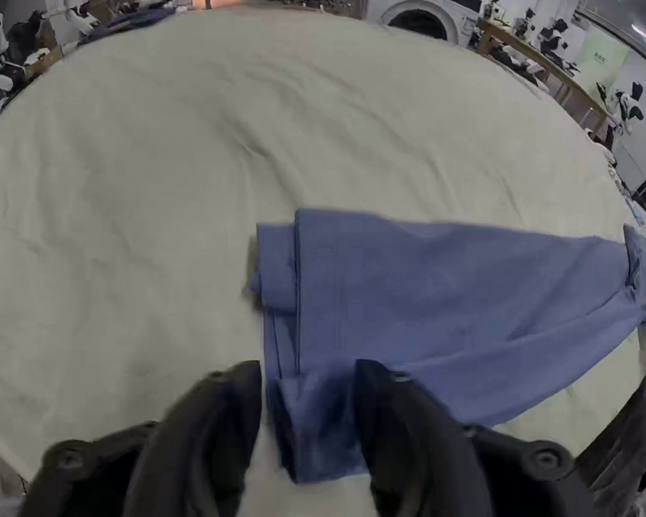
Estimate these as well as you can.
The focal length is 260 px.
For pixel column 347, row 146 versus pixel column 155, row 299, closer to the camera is pixel column 155, row 299.
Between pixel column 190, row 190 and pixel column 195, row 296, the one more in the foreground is pixel column 195, row 296.
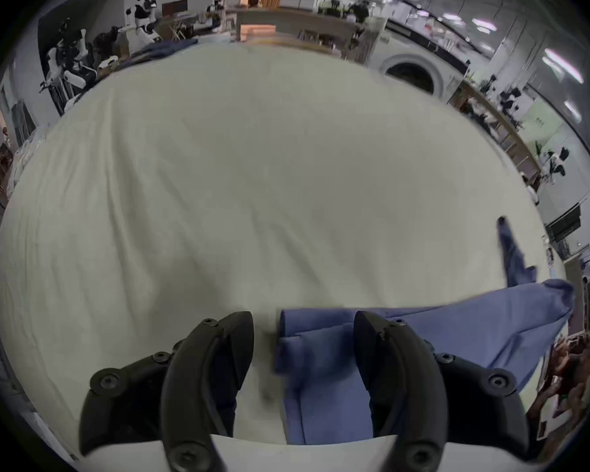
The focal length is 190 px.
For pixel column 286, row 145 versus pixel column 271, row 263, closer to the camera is pixel column 271, row 263.
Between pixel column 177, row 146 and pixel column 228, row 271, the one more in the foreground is pixel column 228, row 271.
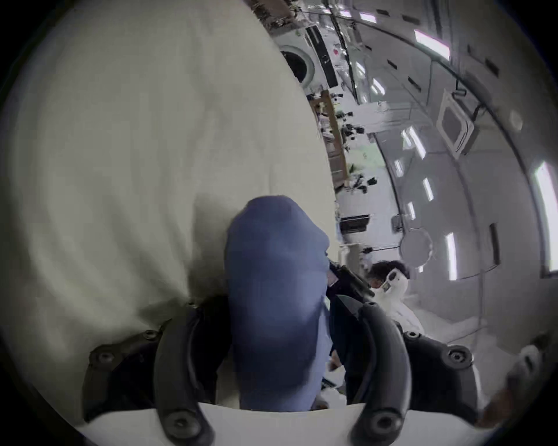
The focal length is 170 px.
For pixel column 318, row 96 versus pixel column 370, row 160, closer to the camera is pixel column 318, row 96.
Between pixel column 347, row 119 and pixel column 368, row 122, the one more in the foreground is pixel column 347, row 119.
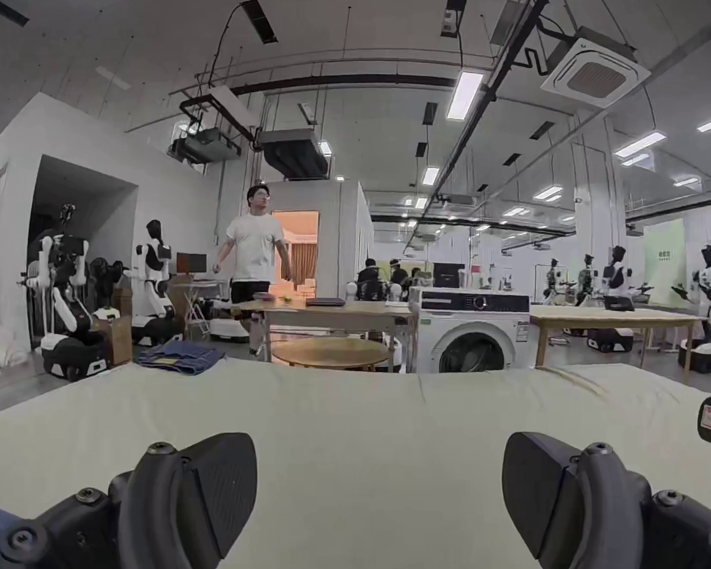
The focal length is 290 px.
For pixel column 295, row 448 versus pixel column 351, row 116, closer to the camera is pixel column 295, row 448.
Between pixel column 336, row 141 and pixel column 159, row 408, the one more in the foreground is pixel column 159, row 408.
